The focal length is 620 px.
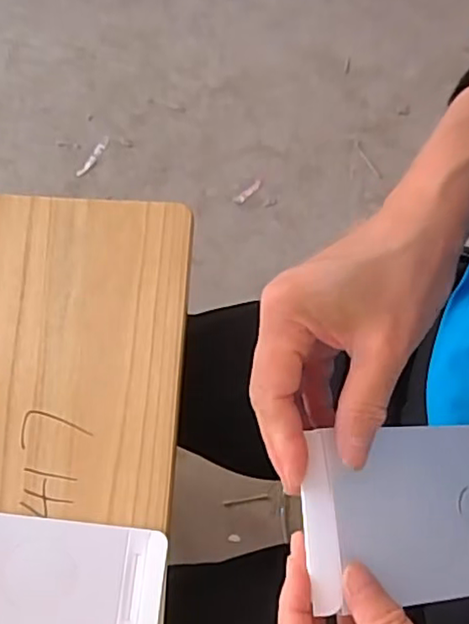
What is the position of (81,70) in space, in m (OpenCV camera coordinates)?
(-0.280, -0.432, 1.173)

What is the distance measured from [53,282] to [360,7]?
93.8cm

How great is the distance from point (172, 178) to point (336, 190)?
11.25 inches

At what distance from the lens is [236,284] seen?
1062mm

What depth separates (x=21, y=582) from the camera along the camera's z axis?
423 mm

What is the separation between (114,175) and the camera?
3.577ft

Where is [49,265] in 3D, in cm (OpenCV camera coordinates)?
(-15.7, -3.8, 52.6)

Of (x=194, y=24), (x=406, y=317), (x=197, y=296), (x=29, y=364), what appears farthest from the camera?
(x=194, y=24)

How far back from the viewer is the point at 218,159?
1.109 metres

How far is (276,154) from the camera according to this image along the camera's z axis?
44.18 inches

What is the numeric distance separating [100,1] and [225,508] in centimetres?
94.9

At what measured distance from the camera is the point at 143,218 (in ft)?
1.754

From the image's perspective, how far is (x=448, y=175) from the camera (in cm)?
27.7

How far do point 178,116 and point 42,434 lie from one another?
2.593ft

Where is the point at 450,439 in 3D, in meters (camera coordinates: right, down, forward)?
(0.115, 0.069, 0.335)

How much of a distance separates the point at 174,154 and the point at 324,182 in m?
0.264

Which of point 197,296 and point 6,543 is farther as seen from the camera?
point 197,296

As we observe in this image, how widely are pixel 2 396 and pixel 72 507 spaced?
106 mm

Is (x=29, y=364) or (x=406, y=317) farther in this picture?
(x=29, y=364)

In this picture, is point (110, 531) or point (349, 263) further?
point (110, 531)

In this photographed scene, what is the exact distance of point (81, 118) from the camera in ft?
3.852

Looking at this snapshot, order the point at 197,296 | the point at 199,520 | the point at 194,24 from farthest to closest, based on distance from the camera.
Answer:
the point at 194,24 → the point at 197,296 → the point at 199,520

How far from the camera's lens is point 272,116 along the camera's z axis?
112.9cm
